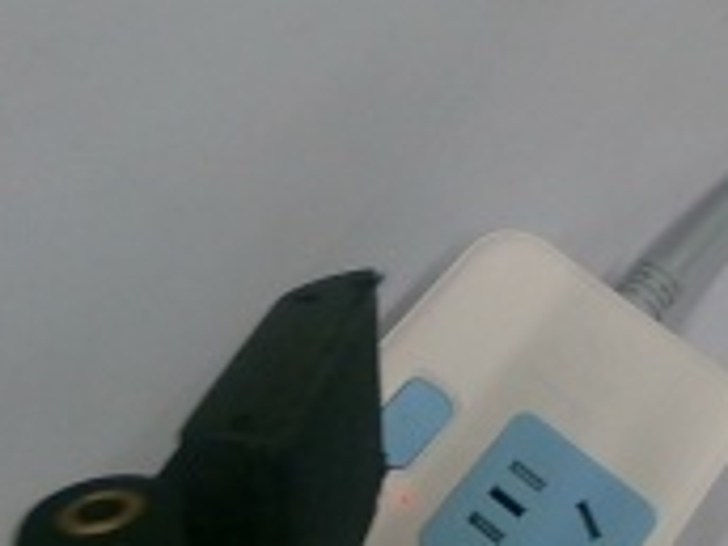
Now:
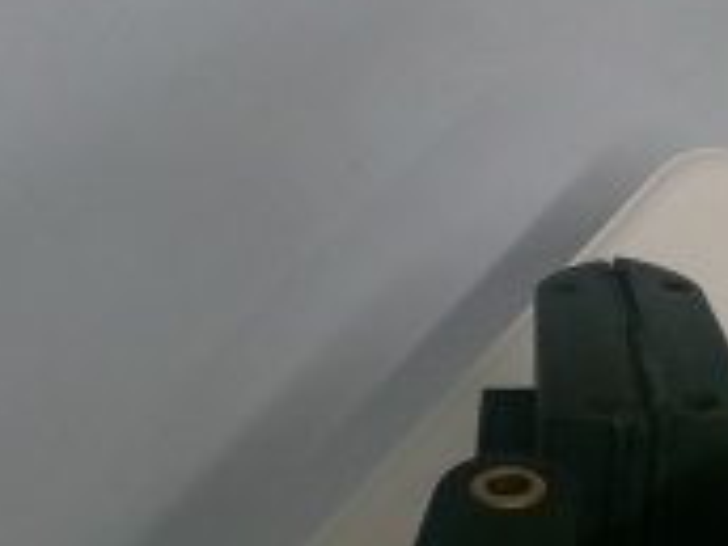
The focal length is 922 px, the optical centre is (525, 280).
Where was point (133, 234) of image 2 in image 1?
[126, 317]
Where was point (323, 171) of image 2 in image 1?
[257, 264]
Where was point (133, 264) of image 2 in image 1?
[126, 337]
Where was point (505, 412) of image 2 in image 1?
on the gripper
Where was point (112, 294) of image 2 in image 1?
[112, 358]
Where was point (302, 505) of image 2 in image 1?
hidden
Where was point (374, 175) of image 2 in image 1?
[293, 265]
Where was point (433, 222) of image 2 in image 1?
hidden
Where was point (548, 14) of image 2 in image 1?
[418, 141]
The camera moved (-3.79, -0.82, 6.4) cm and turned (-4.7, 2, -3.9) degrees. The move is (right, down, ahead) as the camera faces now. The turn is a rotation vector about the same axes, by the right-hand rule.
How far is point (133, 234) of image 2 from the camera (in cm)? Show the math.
Match in image 1: (126, 317)
Lens distortion: small
Without the rotation = (126, 317) rotated by (4.7, -2, 3.9) degrees = (88, 213)
Shift in x = 88 − 133 = -45 px
Pixels from centre = 88 − 525 = -437 px
Depth = (focal length × move right − pixels from centre × move ahead) / shift = (922 × (-3.79) − (-437) × 6.4) / (-45) = (-3494.38 − (-2796.8)) / (-45) = -697.58 / (-45) = 15.5 cm
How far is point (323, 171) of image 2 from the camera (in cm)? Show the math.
Match in image 1: (257, 264)
Lens distortion: small
Without the rotation = (257, 264) rotated by (4.7, -2, 3.9) degrees = (224, 168)
Shift in x = 224 − 323 = -99 px
Pixels from centre = 224 − 525 = -301 px
Depth = (focal length × move right − pixels from centre × move ahead) / shift = (922 × (-3.79) − (-301) × 6.4) / (-99) = (-3494.38 − (-1926.4)) / (-99) = -1567.98 / (-99) = 15.8 cm
